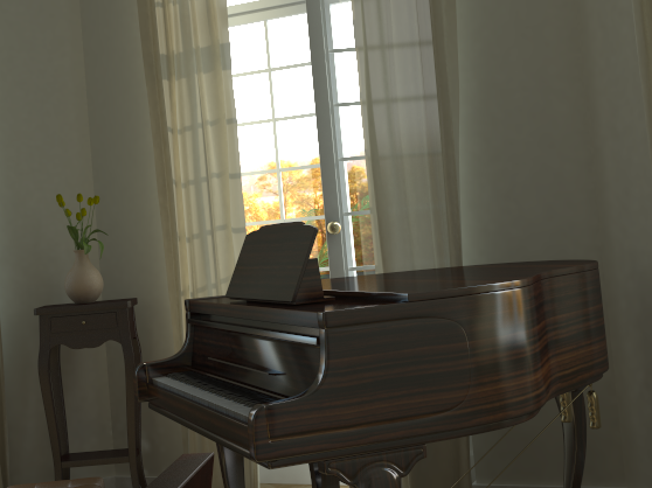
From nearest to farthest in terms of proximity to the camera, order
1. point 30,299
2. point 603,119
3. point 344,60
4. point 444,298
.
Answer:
point 444,298 → point 603,119 → point 344,60 → point 30,299

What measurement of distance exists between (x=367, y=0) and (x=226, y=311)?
1953 mm

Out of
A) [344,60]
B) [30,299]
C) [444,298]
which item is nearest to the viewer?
[444,298]

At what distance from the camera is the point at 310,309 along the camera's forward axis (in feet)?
10.7

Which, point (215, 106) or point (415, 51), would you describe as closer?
point (415, 51)

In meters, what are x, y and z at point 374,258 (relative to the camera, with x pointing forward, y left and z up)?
(5.19, -0.24, -0.07)

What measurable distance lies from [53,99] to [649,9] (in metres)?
3.33

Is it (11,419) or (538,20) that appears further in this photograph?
(11,419)

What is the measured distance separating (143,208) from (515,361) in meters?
3.04

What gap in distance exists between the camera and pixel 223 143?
217 inches

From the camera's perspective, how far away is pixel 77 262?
5603 mm

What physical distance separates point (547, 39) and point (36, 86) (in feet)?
9.41

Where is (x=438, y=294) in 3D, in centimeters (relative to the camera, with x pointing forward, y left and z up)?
(322, -34, -15)

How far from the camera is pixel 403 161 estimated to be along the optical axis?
510cm

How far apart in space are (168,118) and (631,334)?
102 inches

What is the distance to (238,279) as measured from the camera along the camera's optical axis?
4038 mm

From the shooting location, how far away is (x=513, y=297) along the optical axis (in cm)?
339

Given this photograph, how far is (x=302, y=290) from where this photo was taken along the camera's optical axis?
349cm

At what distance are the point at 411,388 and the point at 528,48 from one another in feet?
8.01

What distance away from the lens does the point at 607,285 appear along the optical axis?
4.96 m

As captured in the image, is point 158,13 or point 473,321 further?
point 158,13

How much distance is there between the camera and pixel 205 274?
5542 mm

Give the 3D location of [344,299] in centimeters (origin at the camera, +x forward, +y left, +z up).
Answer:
(360, -6, -19)
